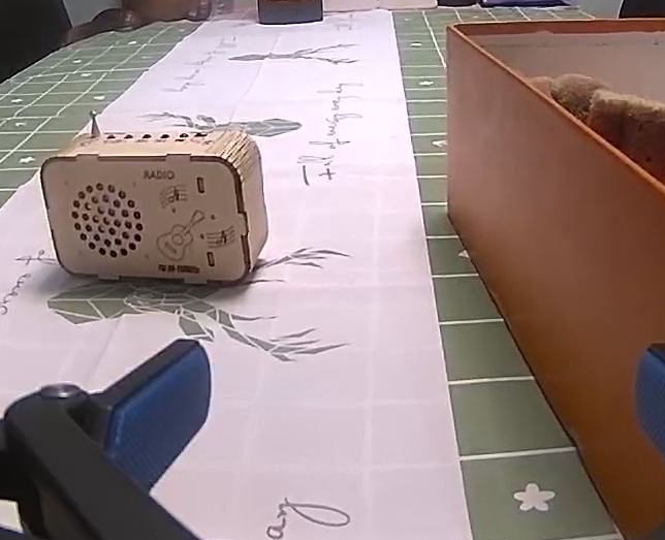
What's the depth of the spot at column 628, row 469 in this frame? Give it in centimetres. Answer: 22.7 centimetres
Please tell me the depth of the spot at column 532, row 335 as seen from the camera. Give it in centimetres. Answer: 31.7 centimetres
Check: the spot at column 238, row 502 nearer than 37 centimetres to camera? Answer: yep
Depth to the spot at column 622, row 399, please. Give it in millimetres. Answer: 229 millimetres
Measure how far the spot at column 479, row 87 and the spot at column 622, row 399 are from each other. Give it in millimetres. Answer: 192 millimetres
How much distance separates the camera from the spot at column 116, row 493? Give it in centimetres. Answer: 7.6 centimetres
